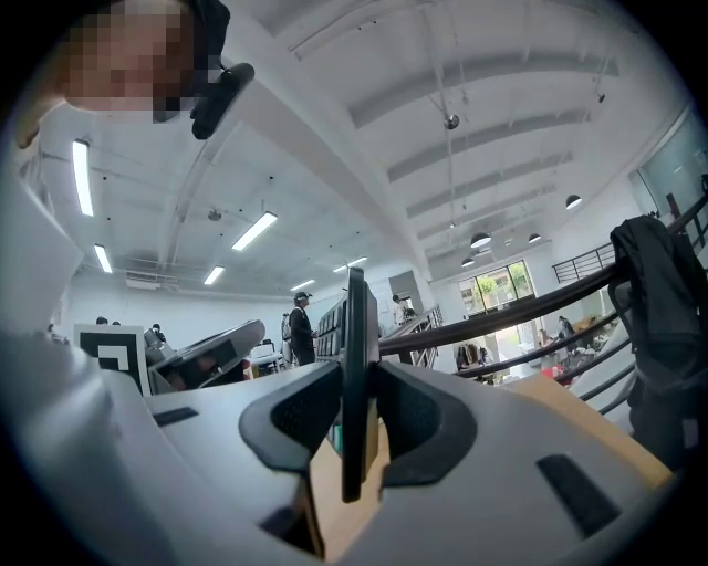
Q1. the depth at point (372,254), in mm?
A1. 6099 mm

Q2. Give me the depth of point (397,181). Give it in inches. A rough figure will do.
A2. 126 in

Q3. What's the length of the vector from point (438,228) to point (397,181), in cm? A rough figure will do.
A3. 273 cm

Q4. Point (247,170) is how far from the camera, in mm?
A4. 2087 mm

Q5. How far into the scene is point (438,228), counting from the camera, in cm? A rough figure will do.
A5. 516 cm

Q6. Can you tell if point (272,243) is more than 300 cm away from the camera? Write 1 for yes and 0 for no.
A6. 1

